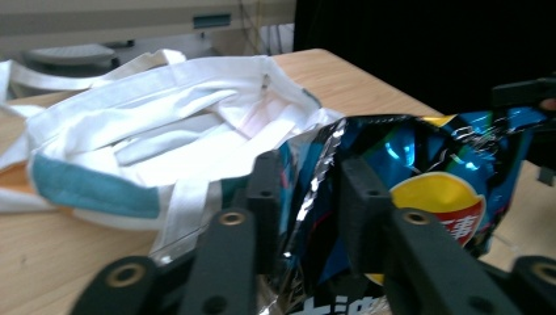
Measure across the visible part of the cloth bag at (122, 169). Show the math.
Real span ≈ 32.6 cm
Opposite edges: (19, 210), (312, 95)
Span in the image = √((312 - 19)² + (210 - 95)²) = 315 px
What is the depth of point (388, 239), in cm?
7.1
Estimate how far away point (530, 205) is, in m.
0.372
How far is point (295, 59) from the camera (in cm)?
66.1
